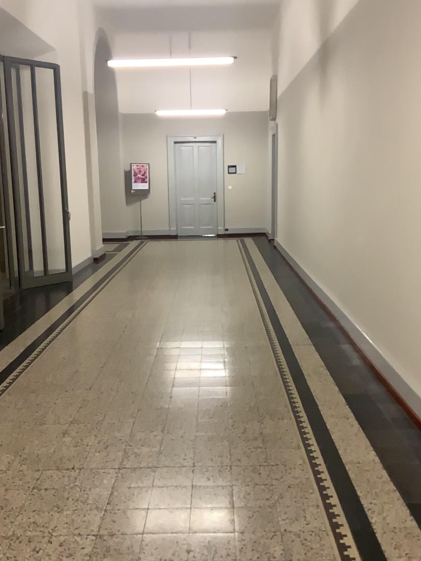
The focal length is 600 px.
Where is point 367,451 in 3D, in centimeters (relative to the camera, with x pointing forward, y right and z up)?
(337, 87, -94)

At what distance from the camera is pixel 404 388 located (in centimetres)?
405

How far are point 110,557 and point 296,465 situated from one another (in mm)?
1134

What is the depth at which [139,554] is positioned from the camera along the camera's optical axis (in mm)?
2530

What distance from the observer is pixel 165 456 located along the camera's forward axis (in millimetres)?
3370

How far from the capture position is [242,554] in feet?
8.29

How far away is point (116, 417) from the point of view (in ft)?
12.8

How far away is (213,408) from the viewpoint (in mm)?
4024

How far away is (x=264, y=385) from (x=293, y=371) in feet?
1.22

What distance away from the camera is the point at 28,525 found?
2.75m

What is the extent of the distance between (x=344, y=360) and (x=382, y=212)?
1271 mm

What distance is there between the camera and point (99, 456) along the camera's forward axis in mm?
3381

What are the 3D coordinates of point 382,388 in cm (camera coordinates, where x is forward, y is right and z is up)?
(432, 122, -77)

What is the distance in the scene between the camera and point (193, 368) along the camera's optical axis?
15.7ft

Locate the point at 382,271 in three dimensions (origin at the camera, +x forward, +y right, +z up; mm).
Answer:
(4617, 1315, 68)
